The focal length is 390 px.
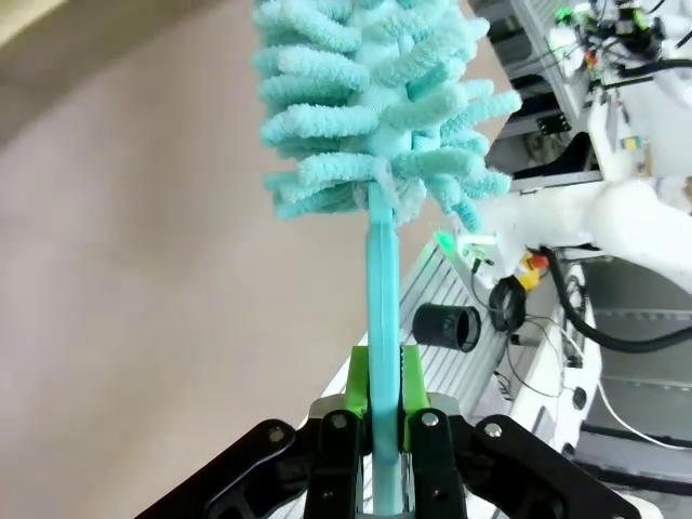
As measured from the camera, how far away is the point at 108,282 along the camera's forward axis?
27.6 cm

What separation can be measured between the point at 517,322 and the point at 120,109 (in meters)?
0.930

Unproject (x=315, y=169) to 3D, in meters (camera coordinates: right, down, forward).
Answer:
(-0.008, -0.025, 0.100)

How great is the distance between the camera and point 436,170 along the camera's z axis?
0.101 meters

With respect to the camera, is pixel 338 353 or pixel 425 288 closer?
pixel 338 353

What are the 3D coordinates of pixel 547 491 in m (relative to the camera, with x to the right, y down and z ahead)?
(0.048, 0.054, 0.074)

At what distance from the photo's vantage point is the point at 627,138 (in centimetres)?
175.1

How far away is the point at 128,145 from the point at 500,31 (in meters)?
2.287

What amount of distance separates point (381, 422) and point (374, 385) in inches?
0.47

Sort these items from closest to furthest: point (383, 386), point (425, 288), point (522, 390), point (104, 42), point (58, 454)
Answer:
point (383, 386) < point (58, 454) < point (104, 42) < point (425, 288) < point (522, 390)

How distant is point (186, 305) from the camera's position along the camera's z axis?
0.319 metres

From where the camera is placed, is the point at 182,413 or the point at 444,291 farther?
the point at 444,291

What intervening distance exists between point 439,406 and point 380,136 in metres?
0.081

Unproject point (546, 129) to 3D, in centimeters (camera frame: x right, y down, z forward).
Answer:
(88.9, -61.2, 152.8)

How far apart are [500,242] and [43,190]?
707 millimetres

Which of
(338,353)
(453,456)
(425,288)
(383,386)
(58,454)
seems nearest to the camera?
(453,456)

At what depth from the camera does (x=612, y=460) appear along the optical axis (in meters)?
1.947

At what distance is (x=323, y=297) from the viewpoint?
0.411m

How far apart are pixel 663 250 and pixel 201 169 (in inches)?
24.31

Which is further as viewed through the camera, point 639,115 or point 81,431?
point 639,115

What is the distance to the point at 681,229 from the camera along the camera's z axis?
1.440 ft

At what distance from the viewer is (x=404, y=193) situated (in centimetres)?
11.1

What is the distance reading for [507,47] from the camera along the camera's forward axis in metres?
1.805
